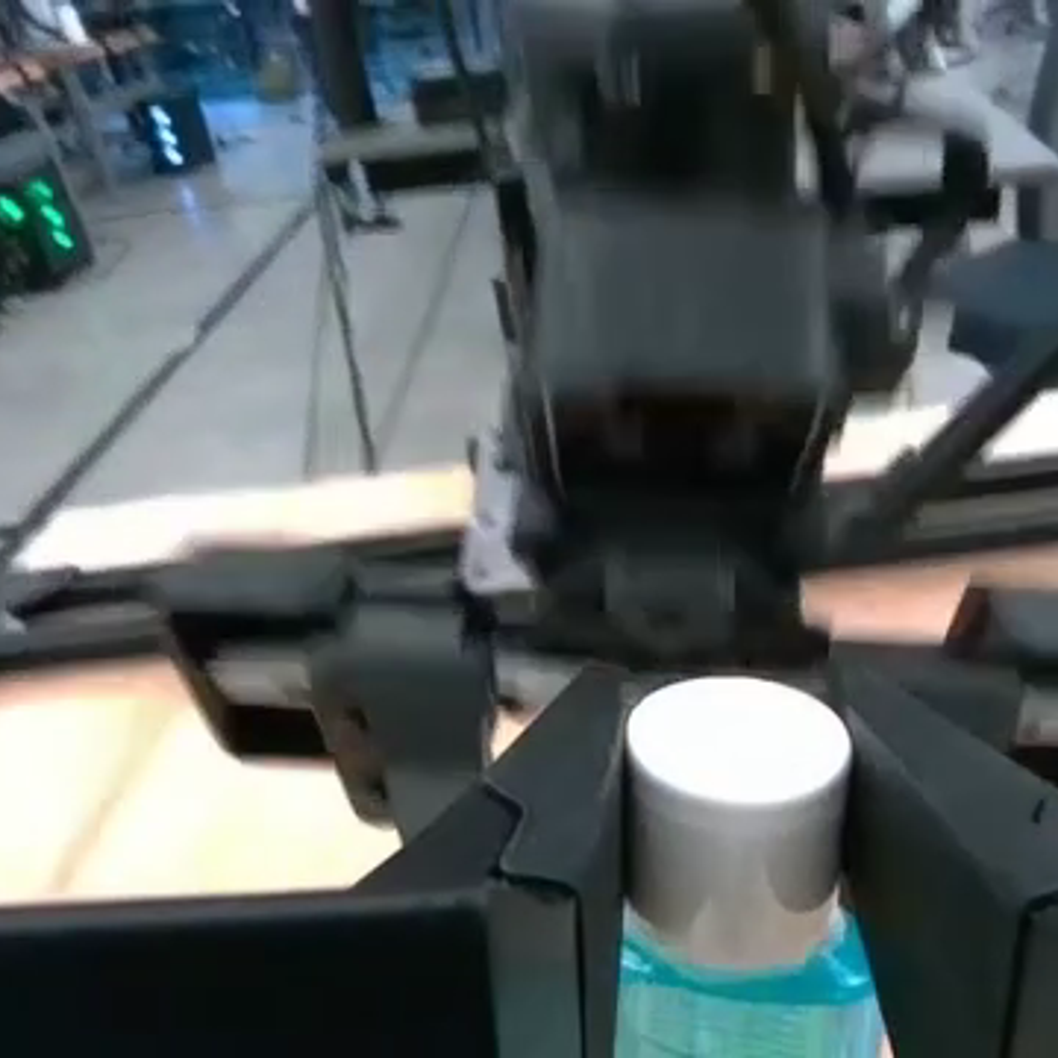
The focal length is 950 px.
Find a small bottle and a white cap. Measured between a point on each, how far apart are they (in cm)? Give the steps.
Small bottle: at (747, 985), depth ~ 9.3 cm
White cap: at (736, 739), depth ~ 9.2 cm
Offset across the image ~ 2.5 cm
Depth offset = 9.3 - 9.2 = 0.1 cm
Total distance = sqrt(offset across the image**2 + depth offset**2) = sqrt(2.5**2 + 0.1**2) = 2.5 cm
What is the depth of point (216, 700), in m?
0.181
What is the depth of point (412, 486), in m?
0.623
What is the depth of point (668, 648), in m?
0.184
